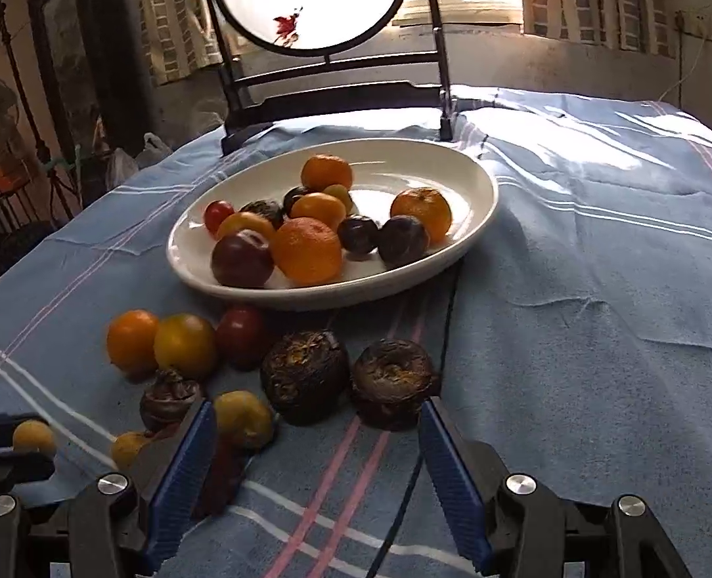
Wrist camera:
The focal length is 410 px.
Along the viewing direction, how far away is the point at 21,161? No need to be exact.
1.82 metres
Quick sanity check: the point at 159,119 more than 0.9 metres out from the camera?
yes
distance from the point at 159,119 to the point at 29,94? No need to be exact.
0.91 metres
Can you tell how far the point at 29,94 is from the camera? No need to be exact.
1.44 metres
